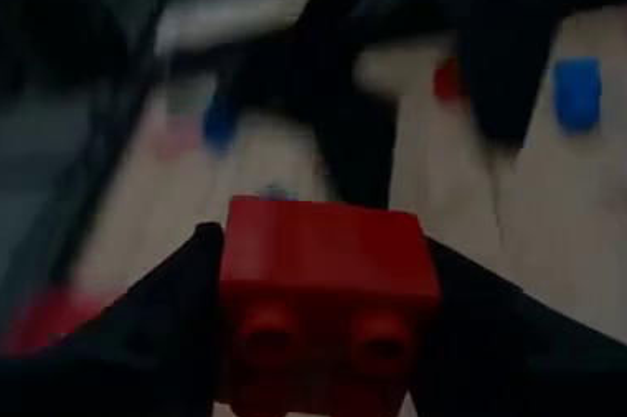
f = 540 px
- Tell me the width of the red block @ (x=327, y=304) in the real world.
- 30 mm
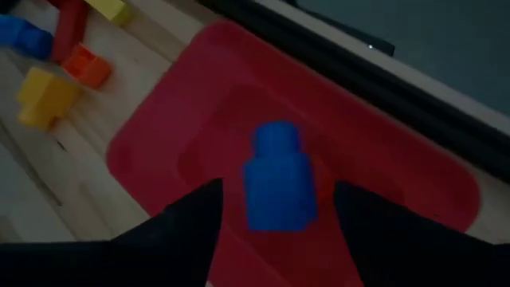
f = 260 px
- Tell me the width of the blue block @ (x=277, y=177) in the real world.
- 36 mm
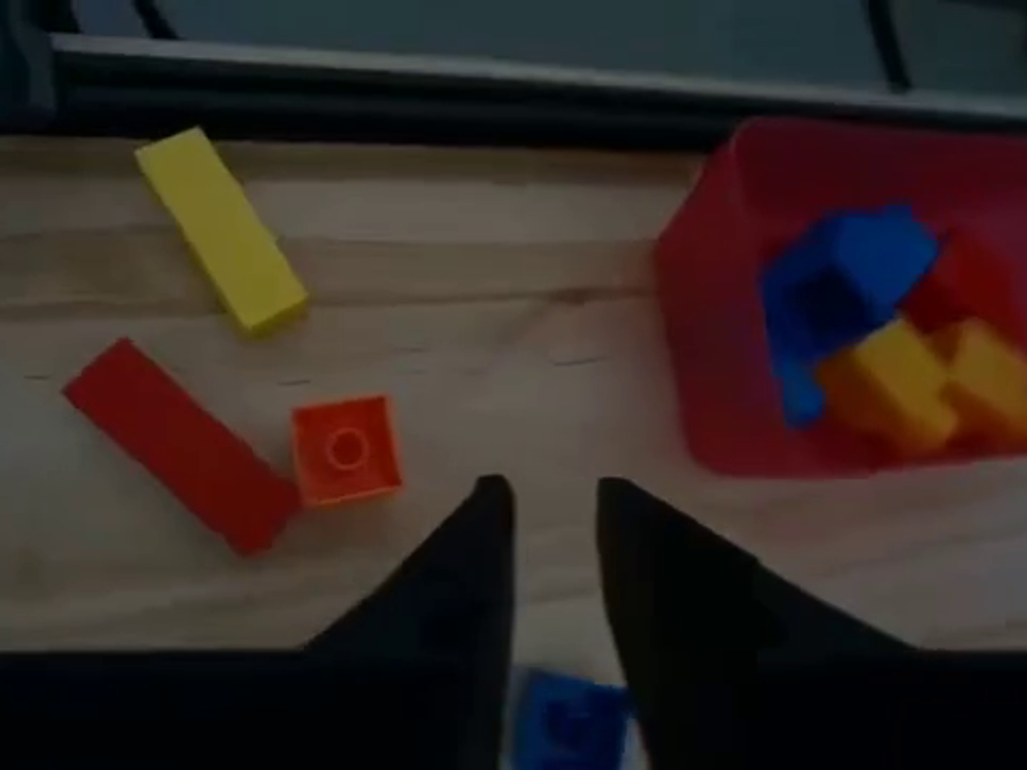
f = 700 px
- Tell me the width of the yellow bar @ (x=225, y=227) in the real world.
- 26 mm
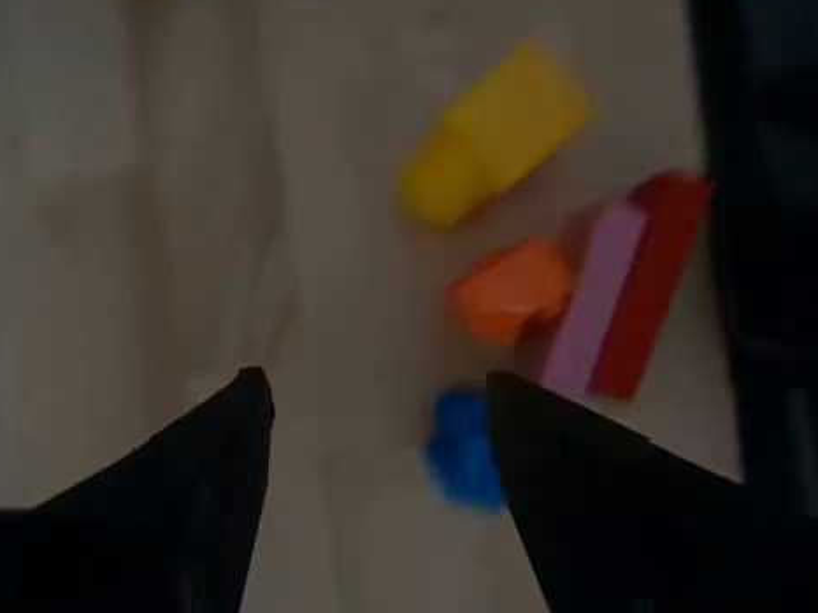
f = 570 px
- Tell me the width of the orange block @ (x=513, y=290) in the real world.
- 39 mm
